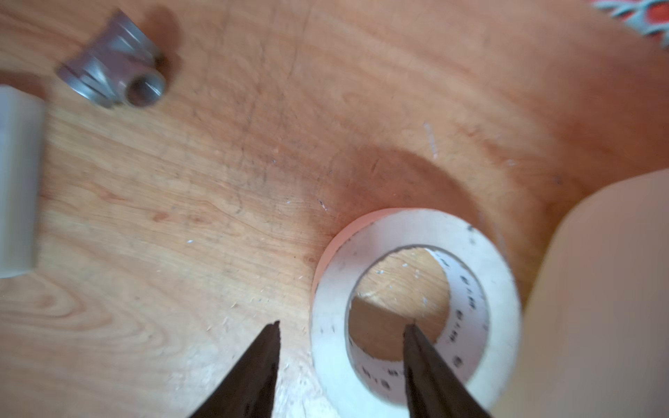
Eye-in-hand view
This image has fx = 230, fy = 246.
Prompt: how far away is pixel column 330, row 211 from the camera in this shot
(1) 9.6 cm
(2) 5.8 cm
(3) 15.7 cm
Response: (3)

Prompt: what depth is pixel column 391, row 206 at
(1) 16.2 cm
(2) 29.5 cm
Response: (1)

Prompt: how far away is pixel column 404, row 315 from the camera in this shot
(1) 28.6 cm
(2) 51.0 cm
(3) 16.0 cm
Response: (3)

Prompt: Of pixel column 66, row 388 and pixel column 612, row 257, is the latter farther from the camera?
(1) Yes
(2) No
Response: (2)

